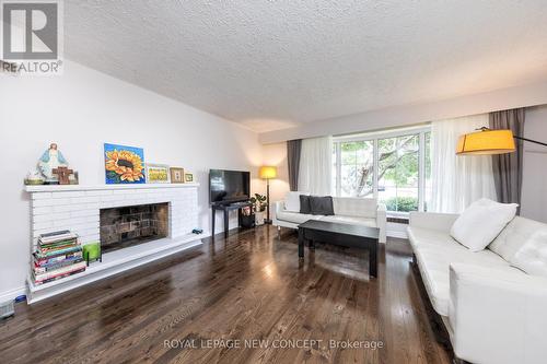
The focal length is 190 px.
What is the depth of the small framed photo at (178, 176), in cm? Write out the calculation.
Endpoints: (177, 167), (177, 183)
Physical span ~ 26.2 cm
Apparent span = 183 - 167 = 16 px
Depth = focal length * physical span / apparent span = 190 * 26.2 / 16 = 311.1 cm
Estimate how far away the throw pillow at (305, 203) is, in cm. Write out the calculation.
Endpoints: (304, 194), (305, 214)
Physical span ~ 39.5 cm
Apparent span = sqrt((305 - 304)**2 + (214 - 194)**2) = 20 px
Depth = focal length * physical span / apparent span = 190 * 39.5 / 20 = 375.2 cm
